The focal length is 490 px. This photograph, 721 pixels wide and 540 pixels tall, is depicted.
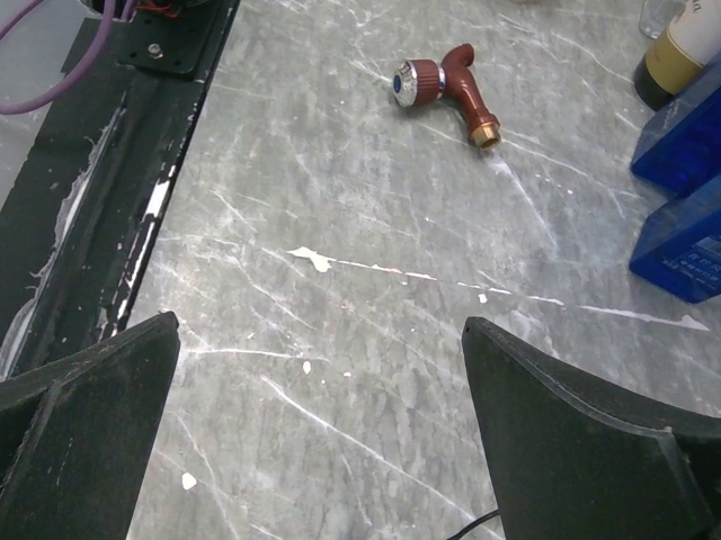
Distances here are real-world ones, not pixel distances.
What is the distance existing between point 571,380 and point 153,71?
43.8 cm

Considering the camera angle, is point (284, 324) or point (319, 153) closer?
point (284, 324)

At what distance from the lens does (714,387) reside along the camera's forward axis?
371 millimetres

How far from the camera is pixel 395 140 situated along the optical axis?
16.61 inches

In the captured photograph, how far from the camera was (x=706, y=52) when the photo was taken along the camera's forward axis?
39.5cm

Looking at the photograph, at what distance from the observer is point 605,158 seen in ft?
1.430

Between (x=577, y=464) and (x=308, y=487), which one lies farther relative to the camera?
(x=308, y=487)

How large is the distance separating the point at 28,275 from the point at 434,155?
1.086 feet

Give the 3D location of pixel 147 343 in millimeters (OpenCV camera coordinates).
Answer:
(-55, 19, 123)

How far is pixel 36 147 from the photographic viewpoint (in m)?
0.382

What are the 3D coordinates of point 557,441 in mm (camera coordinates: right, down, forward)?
(35, 30, 88)

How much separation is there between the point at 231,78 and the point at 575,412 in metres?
0.427

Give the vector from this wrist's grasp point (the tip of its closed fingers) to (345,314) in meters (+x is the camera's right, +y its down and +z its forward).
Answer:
(0.001, 0.015, 0.214)

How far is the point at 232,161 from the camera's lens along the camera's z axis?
0.400m

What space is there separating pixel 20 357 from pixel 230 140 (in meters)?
0.227

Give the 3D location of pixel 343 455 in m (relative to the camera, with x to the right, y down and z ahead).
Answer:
(-0.012, 0.124, 0.328)

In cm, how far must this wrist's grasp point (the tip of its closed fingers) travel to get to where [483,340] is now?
4.9

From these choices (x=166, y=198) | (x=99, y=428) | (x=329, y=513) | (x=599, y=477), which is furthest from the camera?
(x=166, y=198)

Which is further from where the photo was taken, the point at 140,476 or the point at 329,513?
the point at 329,513

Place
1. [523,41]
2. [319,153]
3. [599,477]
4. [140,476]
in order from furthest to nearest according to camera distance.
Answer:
[523,41]
[319,153]
[140,476]
[599,477]

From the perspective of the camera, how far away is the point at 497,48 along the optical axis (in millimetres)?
470

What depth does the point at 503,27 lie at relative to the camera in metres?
0.481

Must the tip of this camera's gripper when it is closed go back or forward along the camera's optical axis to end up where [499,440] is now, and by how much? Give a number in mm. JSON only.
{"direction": "back", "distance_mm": 31}

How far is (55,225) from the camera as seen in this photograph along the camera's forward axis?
361 millimetres

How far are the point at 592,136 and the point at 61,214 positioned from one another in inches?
17.73

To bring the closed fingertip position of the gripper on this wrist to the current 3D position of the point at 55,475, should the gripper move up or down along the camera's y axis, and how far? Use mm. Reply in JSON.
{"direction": "down", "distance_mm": 19}

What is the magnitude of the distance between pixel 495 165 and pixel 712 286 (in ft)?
0.597
